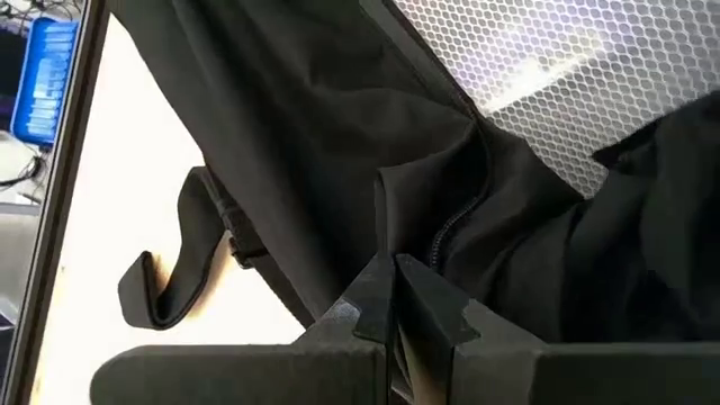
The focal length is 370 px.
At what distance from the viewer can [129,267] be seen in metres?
0.340

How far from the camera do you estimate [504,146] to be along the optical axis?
0.543 feet

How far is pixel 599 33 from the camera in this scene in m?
0.144

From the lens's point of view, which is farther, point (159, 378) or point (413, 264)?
point (413, 264)

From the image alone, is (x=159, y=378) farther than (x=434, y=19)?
No

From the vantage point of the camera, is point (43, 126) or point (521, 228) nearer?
point (521, 228)

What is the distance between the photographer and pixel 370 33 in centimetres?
19.8

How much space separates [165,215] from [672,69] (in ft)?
1.194

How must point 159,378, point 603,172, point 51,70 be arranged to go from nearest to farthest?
point 159,378
point 603,172
point 51,70

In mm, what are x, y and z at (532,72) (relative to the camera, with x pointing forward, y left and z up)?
(159, -75, 59)

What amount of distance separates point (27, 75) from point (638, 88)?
1.756 meters

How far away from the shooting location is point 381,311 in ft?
0.223

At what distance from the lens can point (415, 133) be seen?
0.580 feet

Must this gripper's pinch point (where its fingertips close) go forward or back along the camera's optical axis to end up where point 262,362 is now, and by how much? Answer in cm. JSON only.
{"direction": "back", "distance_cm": 7.5}

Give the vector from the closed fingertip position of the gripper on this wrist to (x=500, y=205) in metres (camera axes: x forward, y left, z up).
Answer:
(0.043, -0.047, 0.019)

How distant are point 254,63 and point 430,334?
180 mm

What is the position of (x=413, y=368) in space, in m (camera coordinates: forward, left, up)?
(0.083, -0.012, -0.037)

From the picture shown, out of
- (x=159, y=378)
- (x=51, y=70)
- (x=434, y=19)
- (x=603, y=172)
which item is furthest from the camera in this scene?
(x=51, y=70)

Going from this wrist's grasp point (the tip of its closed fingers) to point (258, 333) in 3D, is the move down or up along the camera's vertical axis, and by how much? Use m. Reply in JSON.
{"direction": "down", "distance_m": 0.073}

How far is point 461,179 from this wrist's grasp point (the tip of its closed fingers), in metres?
0.071

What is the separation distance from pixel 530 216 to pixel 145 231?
343 mm

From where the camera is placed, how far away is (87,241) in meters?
0.400

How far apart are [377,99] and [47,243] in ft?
1.478

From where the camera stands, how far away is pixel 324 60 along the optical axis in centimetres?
19.3

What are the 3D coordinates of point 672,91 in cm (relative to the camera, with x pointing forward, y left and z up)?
(13.4, -11.5, 4.3)

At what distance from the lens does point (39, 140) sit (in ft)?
4.034

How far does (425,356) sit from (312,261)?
10.5cm
